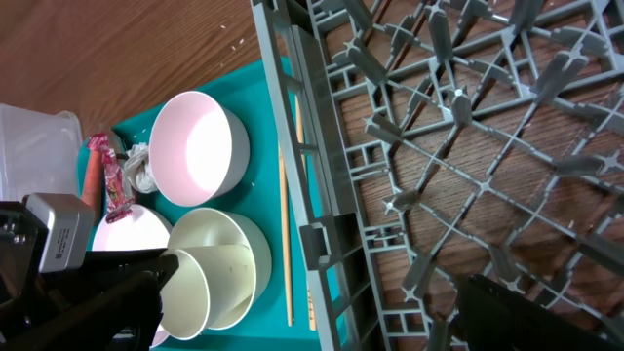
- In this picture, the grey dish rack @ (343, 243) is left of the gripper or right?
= right
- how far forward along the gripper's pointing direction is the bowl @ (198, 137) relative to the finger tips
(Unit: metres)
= 0.28
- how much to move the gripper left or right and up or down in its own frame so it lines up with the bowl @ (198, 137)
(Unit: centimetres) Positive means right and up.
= (-13, -4)
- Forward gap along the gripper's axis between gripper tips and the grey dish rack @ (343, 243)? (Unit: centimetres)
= 14
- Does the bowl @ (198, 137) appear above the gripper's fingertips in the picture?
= yes
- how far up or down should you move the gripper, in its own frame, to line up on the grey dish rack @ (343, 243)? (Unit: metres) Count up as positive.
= -0.08
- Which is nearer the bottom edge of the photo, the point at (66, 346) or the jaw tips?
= the point at (66, 346)
